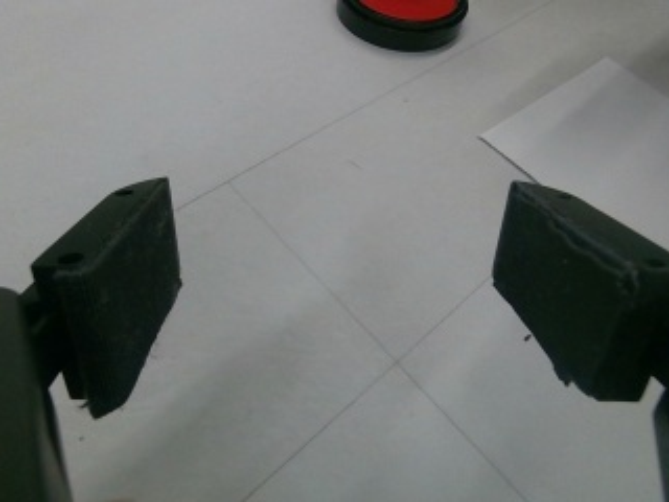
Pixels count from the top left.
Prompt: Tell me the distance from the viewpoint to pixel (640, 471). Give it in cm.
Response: 13.3 cm.

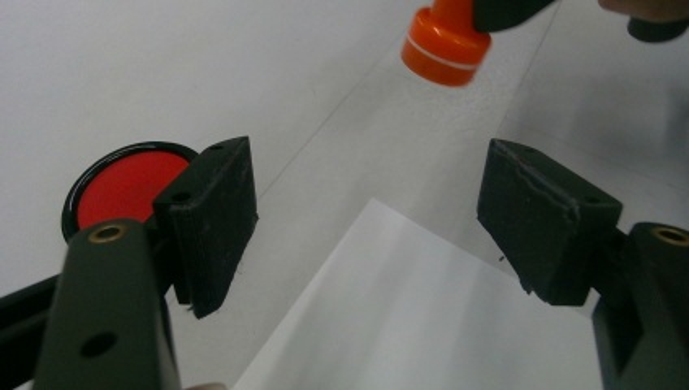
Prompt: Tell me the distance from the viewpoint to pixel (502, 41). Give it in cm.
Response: 25.9 cm.

